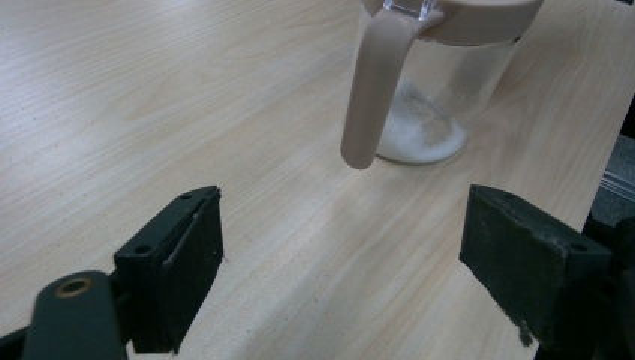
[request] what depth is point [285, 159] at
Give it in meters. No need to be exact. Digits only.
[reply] 0.19
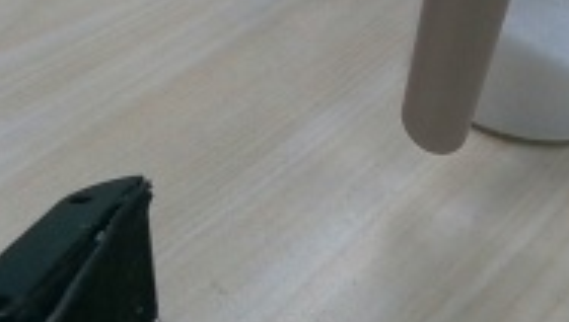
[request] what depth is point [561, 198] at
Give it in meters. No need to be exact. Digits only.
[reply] 0.18
